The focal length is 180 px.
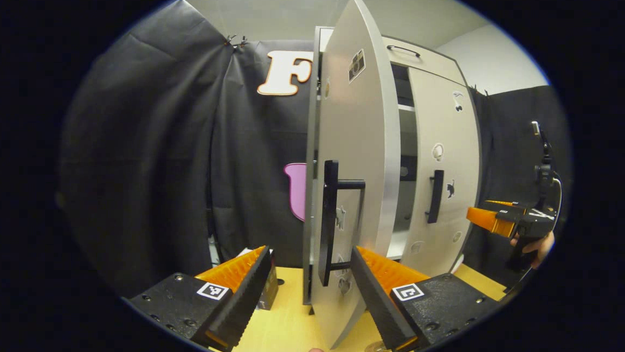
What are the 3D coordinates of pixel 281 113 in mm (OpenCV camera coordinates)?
(-124, -279, 635)

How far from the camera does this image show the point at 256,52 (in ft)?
1.952

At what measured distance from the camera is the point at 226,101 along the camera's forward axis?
1.917ft

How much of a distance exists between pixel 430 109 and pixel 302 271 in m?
0.884

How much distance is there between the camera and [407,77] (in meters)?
0.405

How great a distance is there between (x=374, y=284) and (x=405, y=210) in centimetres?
68.5

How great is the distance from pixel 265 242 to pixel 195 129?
593 mm

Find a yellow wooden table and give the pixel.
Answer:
[287, 327]

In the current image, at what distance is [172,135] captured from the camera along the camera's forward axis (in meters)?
0.391

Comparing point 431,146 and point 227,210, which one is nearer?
point 431,146

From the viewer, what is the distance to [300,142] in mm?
653

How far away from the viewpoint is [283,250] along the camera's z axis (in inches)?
27.75

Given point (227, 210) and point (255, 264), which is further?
point (227, 210)

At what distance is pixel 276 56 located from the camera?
597 millimetres

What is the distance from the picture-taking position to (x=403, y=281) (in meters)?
0.074

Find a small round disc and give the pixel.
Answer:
(376, 348)

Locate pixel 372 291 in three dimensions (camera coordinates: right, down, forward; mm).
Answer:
(34, 76, 74)

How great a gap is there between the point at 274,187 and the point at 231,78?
575mm

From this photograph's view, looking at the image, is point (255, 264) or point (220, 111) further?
point (220, 111)
